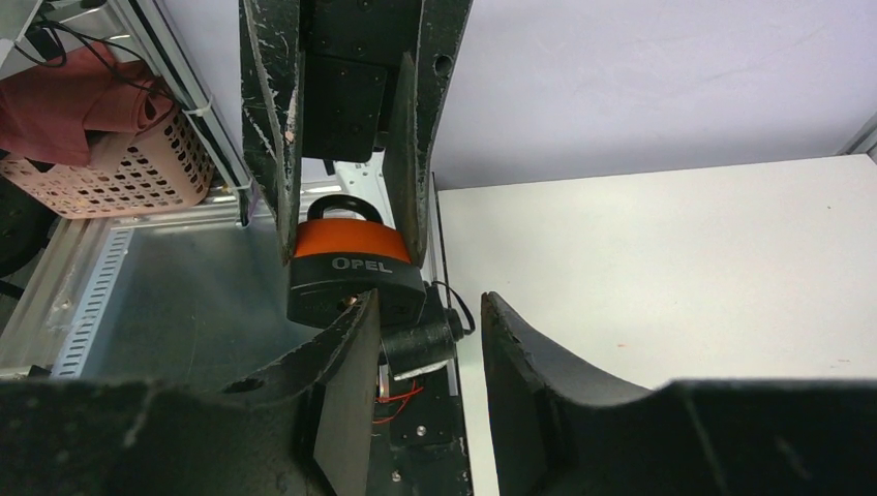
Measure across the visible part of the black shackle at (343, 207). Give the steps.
Real span ~ 2.9 cm
Endpoints: (309, 206), (377, 209)
Apparent span = sqrt((377 - 309)**2 + (209 - 206)**2) = 68 px
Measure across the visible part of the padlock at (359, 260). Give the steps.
Real span ~ 4.1 cm
Endpoints: (292, 260), (410, 260)
Apparent span = 410 - 292 = 118 px
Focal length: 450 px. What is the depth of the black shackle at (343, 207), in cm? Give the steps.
Depth = focal length * real span / apparent span = 450 * 2.9 / 68 = 19.2 cm
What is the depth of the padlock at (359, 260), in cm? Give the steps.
Depth = focal length * real span / apparent span = 450 * 4.1 / 118 = 15.6 cm
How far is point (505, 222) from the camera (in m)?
0.667
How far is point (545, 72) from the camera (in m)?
0.596
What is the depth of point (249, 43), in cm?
17.0
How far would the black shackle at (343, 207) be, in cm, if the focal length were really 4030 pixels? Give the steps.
Depth = focal length * real span / apparent span = 4030 * 2.9 / 68 = 171.9 cm
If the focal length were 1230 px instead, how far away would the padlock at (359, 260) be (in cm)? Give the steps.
Depth = focal length * real span / apparent span = 1230 * 4.1 / 118 = 42.7 cm
